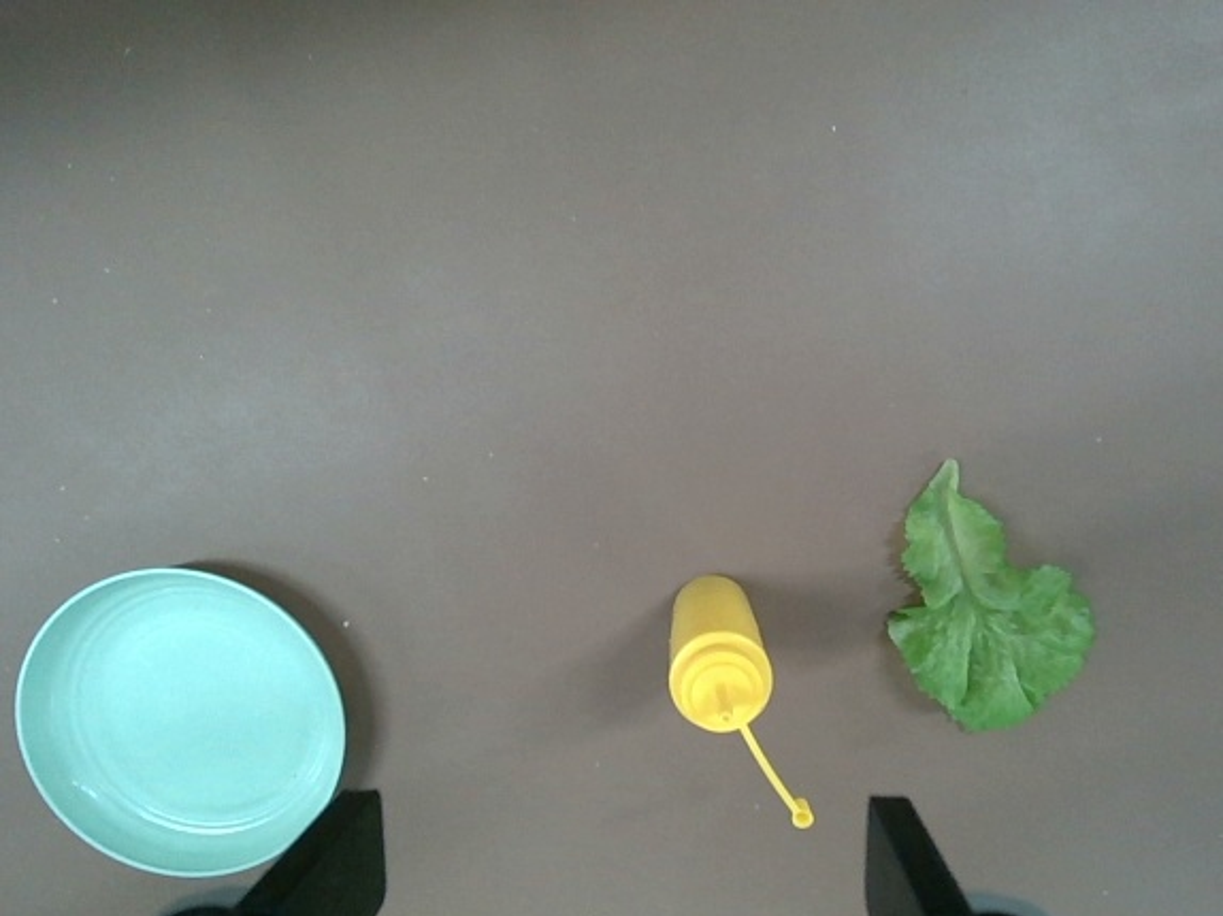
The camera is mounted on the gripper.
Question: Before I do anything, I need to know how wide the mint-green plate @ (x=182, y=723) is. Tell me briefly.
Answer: Edge to edge, the mint-green plate @ (x=182, y=723) spans 7.8 inches.

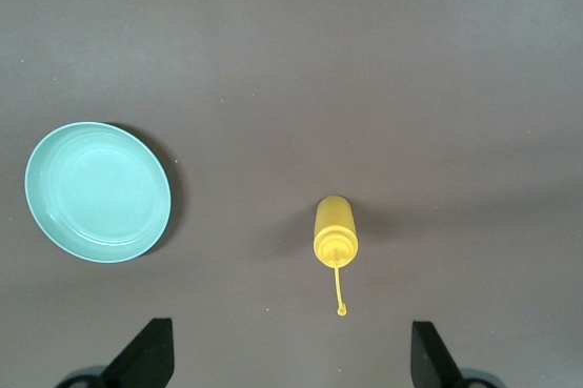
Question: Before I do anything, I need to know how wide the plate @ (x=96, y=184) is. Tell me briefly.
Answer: Edge to edge, the plate @ (x=96, y=184) spans 7.8 inches.

